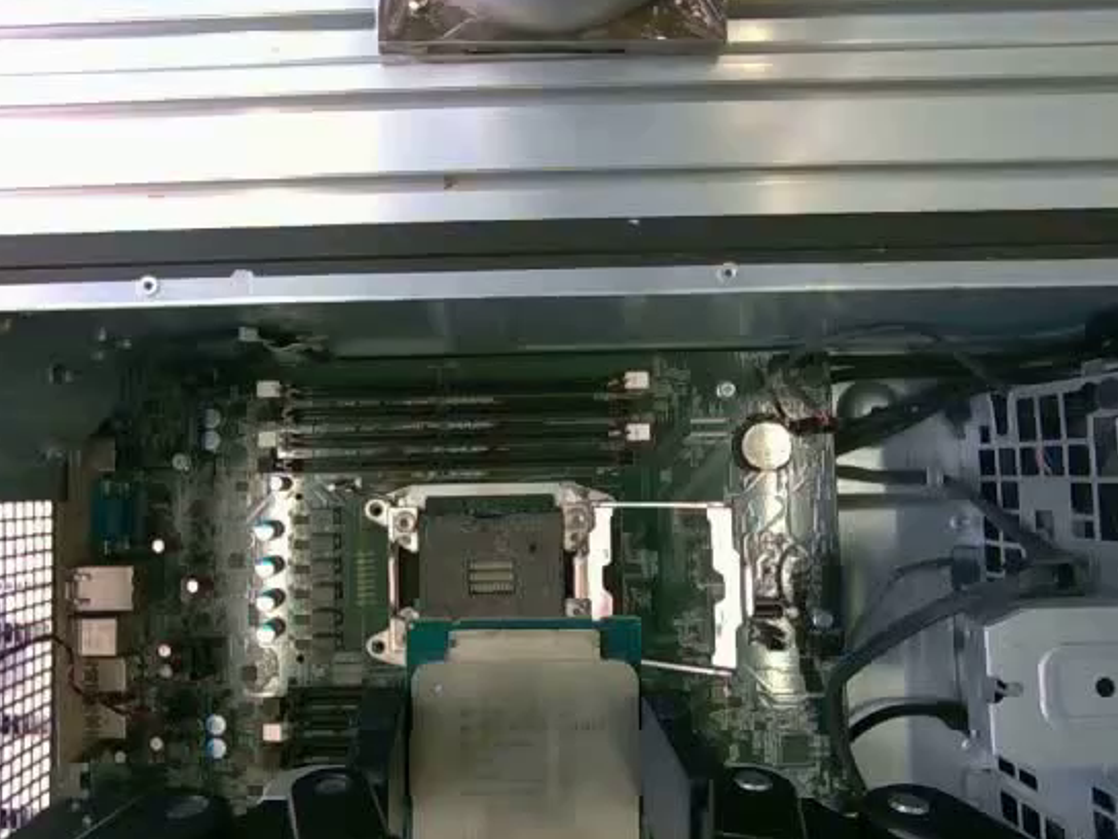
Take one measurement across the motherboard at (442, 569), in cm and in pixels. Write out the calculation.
Physical size: about 30.5 cm
Edges: (66, 569), (837, 569)
Size in the image = 837 - 66 = 771 px
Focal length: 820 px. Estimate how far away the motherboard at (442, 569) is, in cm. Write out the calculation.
Depth = focal length * physical size / size in the image = 820 * 30.5 / 771 = 32.4 cm
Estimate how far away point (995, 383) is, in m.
0.32
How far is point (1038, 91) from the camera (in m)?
0.36
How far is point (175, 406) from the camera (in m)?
0.34
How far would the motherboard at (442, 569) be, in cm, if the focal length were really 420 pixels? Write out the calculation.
Depth = focal length * physical size / size in the image = 420 * 30.5 / 771 = 16.6 cm
